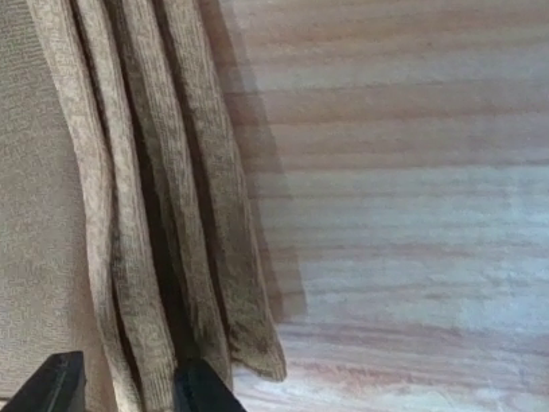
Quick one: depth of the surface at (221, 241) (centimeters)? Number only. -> 13.7
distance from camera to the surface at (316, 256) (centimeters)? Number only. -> 13.8
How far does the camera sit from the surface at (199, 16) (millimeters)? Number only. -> 113
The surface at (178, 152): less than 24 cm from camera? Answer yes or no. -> Yes
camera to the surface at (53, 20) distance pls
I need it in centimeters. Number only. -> 11.5
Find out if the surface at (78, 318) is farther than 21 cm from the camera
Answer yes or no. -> No
